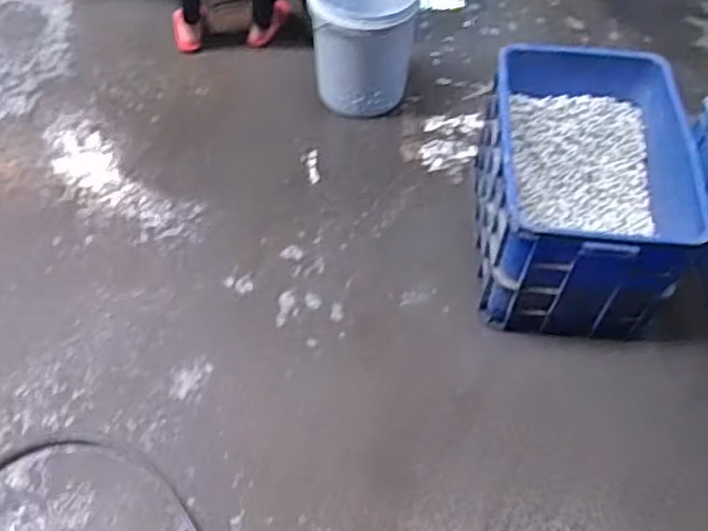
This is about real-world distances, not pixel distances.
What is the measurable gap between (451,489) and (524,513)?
6.47 inches

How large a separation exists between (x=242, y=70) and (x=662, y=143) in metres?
1.372

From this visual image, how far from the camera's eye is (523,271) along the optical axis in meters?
1.593

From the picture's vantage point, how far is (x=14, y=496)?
1493 millimetres

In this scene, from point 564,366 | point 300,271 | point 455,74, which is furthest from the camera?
point 455,74

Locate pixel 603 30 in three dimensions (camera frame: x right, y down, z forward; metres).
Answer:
(0.884, -0.827, 2.561)

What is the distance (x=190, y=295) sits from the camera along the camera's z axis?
6.056ft

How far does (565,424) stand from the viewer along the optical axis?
5.242ft

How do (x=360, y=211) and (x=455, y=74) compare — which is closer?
(x=360, y=211)

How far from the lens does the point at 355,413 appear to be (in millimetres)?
1652

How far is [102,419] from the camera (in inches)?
63.87

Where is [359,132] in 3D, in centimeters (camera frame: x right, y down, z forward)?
(1.9, -41.9, 228.1)

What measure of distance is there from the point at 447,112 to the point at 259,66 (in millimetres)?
664

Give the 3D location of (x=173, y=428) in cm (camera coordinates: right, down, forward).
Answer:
(-41.7, 37.8, 160.1)

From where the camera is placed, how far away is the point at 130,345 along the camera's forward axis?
1749mm

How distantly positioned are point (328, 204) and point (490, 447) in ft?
2.802

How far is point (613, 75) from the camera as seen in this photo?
1.855 meters

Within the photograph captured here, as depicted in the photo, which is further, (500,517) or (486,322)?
(486,322)

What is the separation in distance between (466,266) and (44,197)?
1.235 meters

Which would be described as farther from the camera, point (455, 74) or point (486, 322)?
point (455, 74)

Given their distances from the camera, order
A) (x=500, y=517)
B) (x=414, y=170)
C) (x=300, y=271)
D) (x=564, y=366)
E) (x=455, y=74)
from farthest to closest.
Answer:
(x=455, y=74)
(x=414, y=170)
(x=300, y=271)
(x=564, y=366)
(x=500, y=517)

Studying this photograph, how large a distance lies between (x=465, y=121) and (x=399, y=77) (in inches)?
9.70

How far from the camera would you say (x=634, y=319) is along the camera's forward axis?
1.660 m
